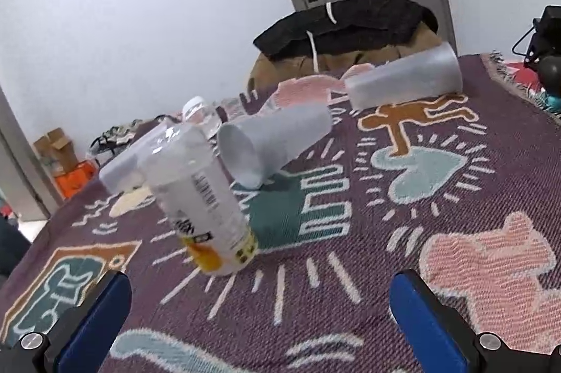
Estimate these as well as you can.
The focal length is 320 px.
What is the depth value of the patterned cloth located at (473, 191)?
around 25.3 cm
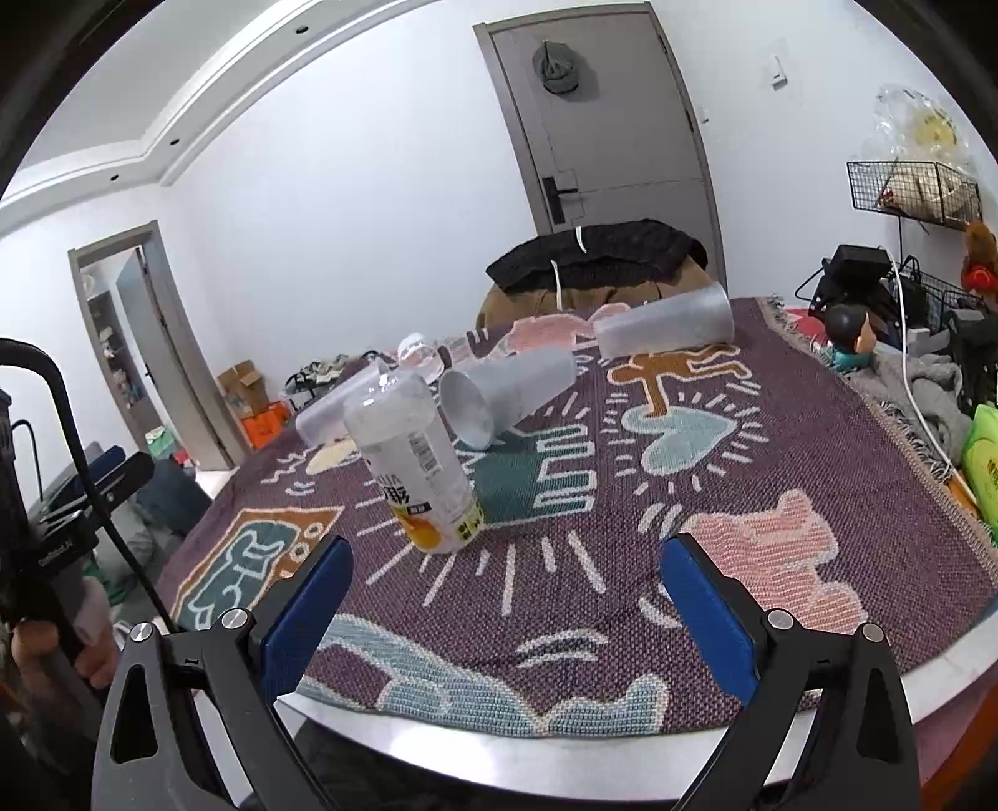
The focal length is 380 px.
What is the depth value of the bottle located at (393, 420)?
around 22.8 cm
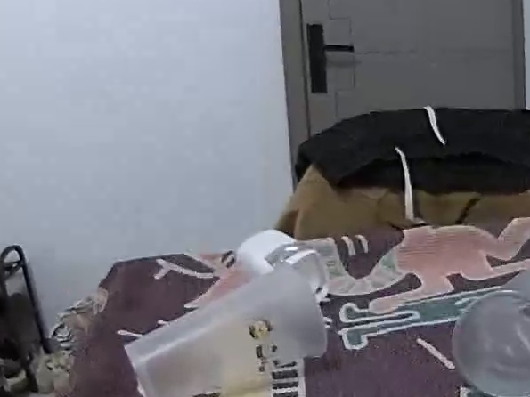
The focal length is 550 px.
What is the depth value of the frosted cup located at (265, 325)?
around 42.1 cm
